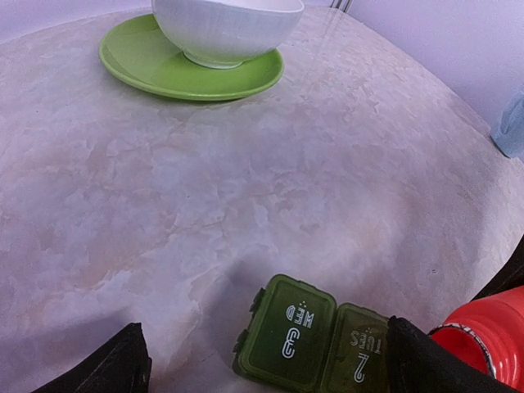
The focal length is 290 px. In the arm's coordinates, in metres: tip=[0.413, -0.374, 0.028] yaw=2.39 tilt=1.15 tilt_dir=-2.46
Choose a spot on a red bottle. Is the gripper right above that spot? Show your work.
Red bottle: pixel (483, 333)
Spot straight below the gripper: (266, 340)
Gap right in the picture ≈ 0.059 m
Gap up in the picture ≈ -0.013 m (measured parallel to the ground, though from here the point appears above the landing spot)
Picture right, in the arm's axes = (cos(yaw), sin(yaw)) = (cos(2.39), sin(2.39)) = (-0.731, 0.683)
Picture up, in the arm's axes = (-sin(yaw), cos(yaw)) = (-0.683, -0.731)
Move = gap right * picture right + gap up * picture up = 0.059 * (-0.731, 0.683) + (-0.013) * (-0.683, -0.731) = (-0.034, 0.050) m
New position = tip + move = (0.413, -0.374) + (-0.034, 0.050) = (0.379, -0.324) m
Distance to move = sqrt((-0.034)^2 + 0.050^2) = 0.060 m
Lined up (within 0.02 m)? 0.060 >= 0.02, so no
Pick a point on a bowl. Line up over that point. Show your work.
Bowl: pixel (219, 33)
Spot straight below the gripper: (266, 340)
Gap right in the picture ≈ -0.037 m
Gap up in the picture ≈ 0.164 m
Picture right, in the arm's axes = (cos(yaw), sin(yaw)) = (cos(2.39), sin(2.39)) = (-0.731, 0.683)
Picture up, in the arm's axes = (-sin(yaw), cos(yaw)) = (-0.683, -0.731)
Move = gap right * picture right + gap up * picture up = -0.037 * (-0.731, 0.683) + 0.164 * (-0.683, -0.731) = (-0.085, -0.145) m
New position = tip + move = (0.413, -0.374) + (-0.085, -0.145) = (0.328, -0.519) m
Distance to move = sqrt((-0.085)^2 + (-0.145)^2) = 0.168 m
Lined up before moving (within 0.02 m)? 0.168 >= 0.02, so no
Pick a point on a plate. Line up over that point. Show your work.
Plate: pixel (137, 53)
Spot straight below the gripper: (266, 340)
Gap right in the picture ≈ -0.100 m
Gap up in the picture ≈ 0.192 m
Picture right, in the arm's axes = (cos(yaw), sin(yaw)) = (cos(2.39), sin(2.39)) = (-0.731, 0.683)
Picture up, in the arm's axes = (-sin(yaw), cos(yaw)) = (-0.683, -0.731)
Move = gap right * picture right + gap up * picture up = -0.100 * (-0.731, 0.683) + 0.192 * (-0.683, -0.731) = (-0.058, -0.209) m
New position = tip + move = (0.413, -0.374) + (-0.058, -0.209) = (0.355, -0.583) m
Distance to move = sqrt((-0.058)^2 + (-0.209)^2) = 0.217 m
Lined up before moving (within 0.02 m)? 0.217 >= 0.02, so no
